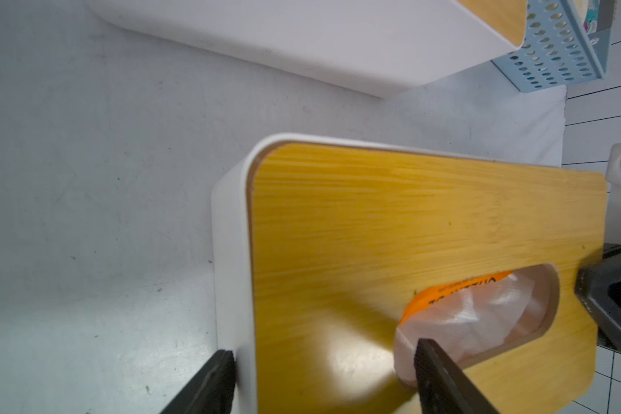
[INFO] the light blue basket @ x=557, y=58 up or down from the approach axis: up
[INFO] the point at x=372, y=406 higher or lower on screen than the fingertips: lower
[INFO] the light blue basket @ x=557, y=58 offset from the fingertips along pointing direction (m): 0.261
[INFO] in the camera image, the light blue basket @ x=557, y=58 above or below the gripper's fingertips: above
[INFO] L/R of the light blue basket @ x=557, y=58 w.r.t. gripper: right
